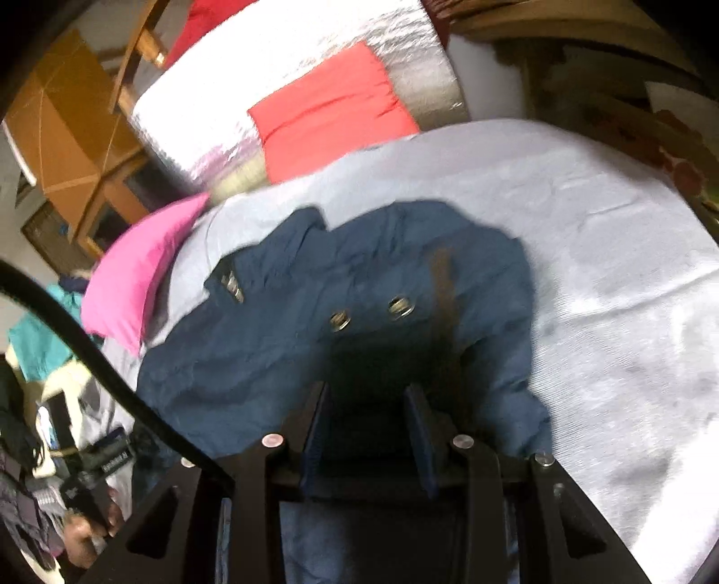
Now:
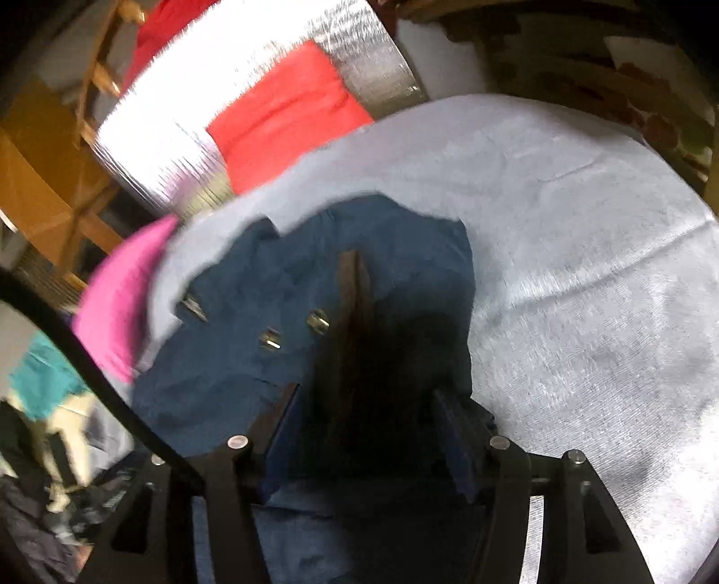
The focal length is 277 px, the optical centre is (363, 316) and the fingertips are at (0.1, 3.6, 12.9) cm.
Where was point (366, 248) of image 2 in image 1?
[444, 249]
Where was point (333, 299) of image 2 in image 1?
[415, 292]
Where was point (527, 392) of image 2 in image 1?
[573, 395]
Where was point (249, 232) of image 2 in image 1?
[299, 218]
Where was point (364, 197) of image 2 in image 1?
[428, 201]
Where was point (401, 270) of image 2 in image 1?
[475, 274]
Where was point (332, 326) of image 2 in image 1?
[415, 314]
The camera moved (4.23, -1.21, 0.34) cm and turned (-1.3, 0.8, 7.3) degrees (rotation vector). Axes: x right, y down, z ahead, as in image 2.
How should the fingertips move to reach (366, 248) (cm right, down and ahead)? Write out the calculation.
Same point in image 1: (444, 249)
Lens distortion: small
Corrected for the turn = (444, 249) rotated by (1.3, -0.8, -7.3) degrees = (431, 233)
Shift in x = 431 - 366 = 65 px
Pixels from centre = 431 - 363 = 68 px
Depth = (focal length * move right - pixels from centre * move ahead) / shift = (277 * 4.23 - 68 * 0.34) / 65 = (1171.71 - 23.12) / 65 = 1148.59 / 65 = 17.7 cm
Right of the camera = (x - centre x) * depth / focal length = (366 - 363) * 17.7 / 277 = 0.2 cm
Down from the camera = (y - centre y) * depth / focal length = (248 - 316) * 17.7 / 277 = -4.3 cm
From the fingertips = (right, down, depth) - fingertips = (0.2, -4.3, 17.7) - (0.1, 3.6, 12.9) = (0.1, -7.9, 4.8) cm
Would closing now pinch that exact spot? no
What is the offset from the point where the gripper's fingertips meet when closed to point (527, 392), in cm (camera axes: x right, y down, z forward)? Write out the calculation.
Same point in image 1: (573, 395)
Lens distortion: too large to triangulate
Depth by eye ≈ 12.3 cm
Right of the camera ≈ 8.6 cm
Down from the camera ≈ 4.0 cm
From the fingertips = (right, down, depth) - fingertips = (8.6, 4.0, 12.3) - (0.1, 3.6, 12.9) = (8.5, 0.4, -0.6) cm
Would closing now pinch that exact spot? no
